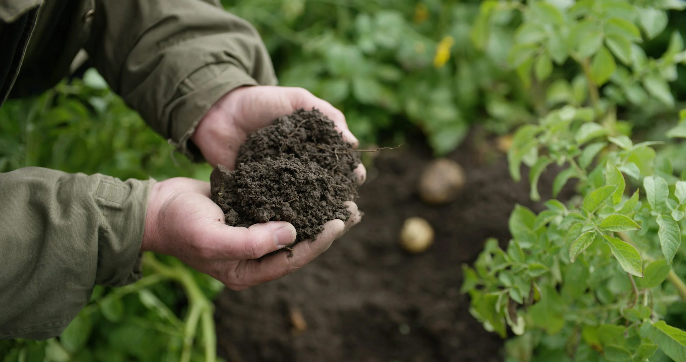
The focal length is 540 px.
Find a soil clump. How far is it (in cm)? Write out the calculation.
Location: (289, 175)
Edge pixels: (212, 200), (357, 153)
Apparent span = √((357 − 212)² + (200 − 153)²) = 152 px
Real span ≈ 13.0 cm
Depth = focal length × real span / apparent span = 540 × 13.0 / 152 = 46.2 cm
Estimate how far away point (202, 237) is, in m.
0.41
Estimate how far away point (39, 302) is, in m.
0.42
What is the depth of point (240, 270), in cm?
46.0
